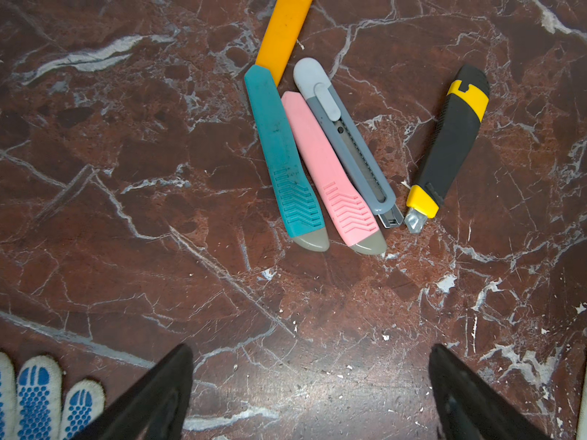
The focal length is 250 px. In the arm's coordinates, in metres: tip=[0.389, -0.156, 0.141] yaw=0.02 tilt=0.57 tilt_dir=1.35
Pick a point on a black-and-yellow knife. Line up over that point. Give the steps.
Black-and-yellow knife: at (467, 95)
Where the gripper would land: (291, 291)
Gap right in the image ≈ 0.163 m
Gap up in the image ≈ 0.169 m
Image right, in the arm's axes = (cos(yaw), sin(yaw)) = (cos(0.02), sin(0.02)) = (1.000, 0.020)
Image up, in the arm's axes = (-sin(yaw), cos(yaw)) = (-0.020, 1.000)
Move = gap right × image right + gap up × image up = 0.163 × (1.000, 0.020) + 0.169 × (-0.020, 1.000) = (0.160, 0.172) m
New position = tip + move = (0.389, -0.156) + (0.160, 0.172) = (0.549, 0.016) m
Length of the move = √(0.160² + 0.172²) = 0.235 m
Lined up before the move (within 0.02 m)? 0.235 ≥ 0.02, so no
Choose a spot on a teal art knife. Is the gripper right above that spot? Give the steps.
Teal art knife: at (298, 205)
Where the gripper would land: (291, 291)
Gap right in the image ≈ 0.004 m
Gap up in the image ≈ 0.070 m
Image right, in the arm's axes = (cos(yaw), sin(yaw)) = (cos(0.02), sin(0.02)) = (1.000, 0.020)
Image up, in the arm's axes = (-sin(yaw), cos(yaw)) = (-0.020, 1.000)
Move = gap right × image right + gap up × image up = 0.004 × (1.000, 0.020) + 0.070 × (-0.020, 1.000) = (0.003, 0.070) m
New position = tip + move = (0.389, -0.156) + (0.003, 0.070) = (0.392, -0.086) m
Length of the move = √(0.003² + 0.070²) = 0.070 m
Lined up (within 0.02 m)? 0.070 ≥ 0.02, so no
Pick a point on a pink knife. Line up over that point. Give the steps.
Pink knife: at (347, 208)
Where the gripper would land: (291, 291)
Gap right in the image ≈ 0.048 m
Gap up in the image ≈ 0.068 m
Image right, in the arm's axes = (cos(yaw), sin(yaw)) = (cos(0.02), sin(0.02)) = (1.000, 0.020)
Image up, in the arm's axes = (-sin(yaw), cos(yaw)) = (-0.020, 1.000)
Move = gap right × image right + gap up × image up = 0.048 × (1.000, 0.020) + 0.068 × (-0.020, 1.000) = (0.047, 0.069) m
New position = tip + move = (0.389, -0.156) + (0.047, 0.069) = (0.436, -0.087) m
Length of the move = √(0.047² + 0.069²) = 0.083 m
Lined up before the move (within 0.02 m)? 0.083 ≥ 0.02, so no
